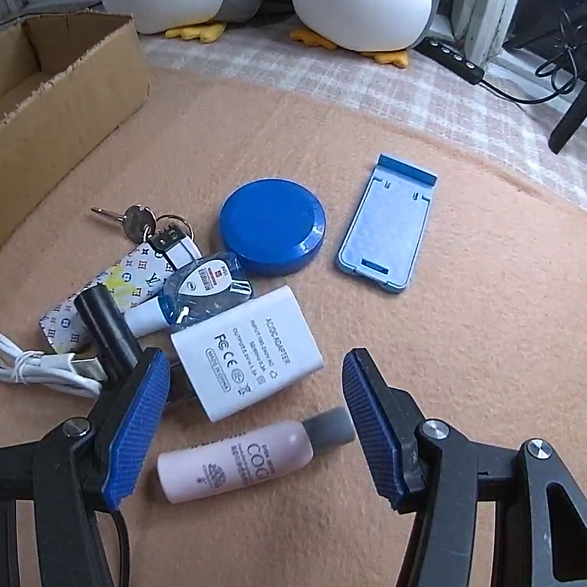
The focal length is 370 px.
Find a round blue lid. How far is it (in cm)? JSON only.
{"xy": [271, 227], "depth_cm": 16.8}
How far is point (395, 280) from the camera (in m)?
0.162
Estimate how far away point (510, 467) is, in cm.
6.1
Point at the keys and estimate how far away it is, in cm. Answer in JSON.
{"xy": [133, 221], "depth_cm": 18.1}
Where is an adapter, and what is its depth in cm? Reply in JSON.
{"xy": [247, 353], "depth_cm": 12.6}
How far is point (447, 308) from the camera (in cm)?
15.8
